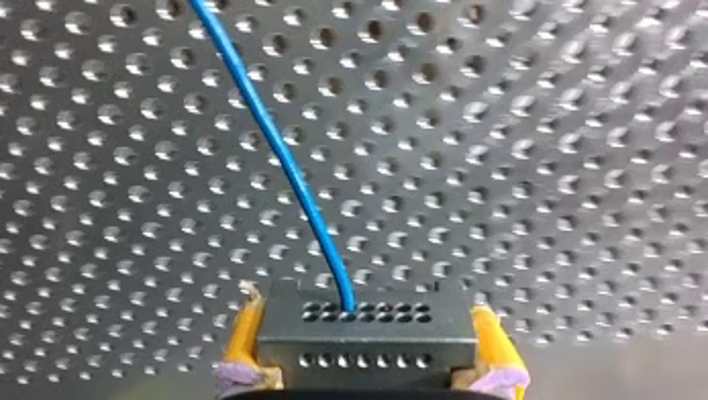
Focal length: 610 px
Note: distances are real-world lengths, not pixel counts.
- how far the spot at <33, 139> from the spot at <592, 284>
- about 10.8 inches
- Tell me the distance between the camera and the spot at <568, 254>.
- about 11.8 inches
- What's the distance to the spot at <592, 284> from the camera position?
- about 11.9 inches
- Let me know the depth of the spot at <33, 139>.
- about 11.3 inches
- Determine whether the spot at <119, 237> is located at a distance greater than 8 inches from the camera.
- yes
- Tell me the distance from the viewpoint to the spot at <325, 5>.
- about 9.9 inches
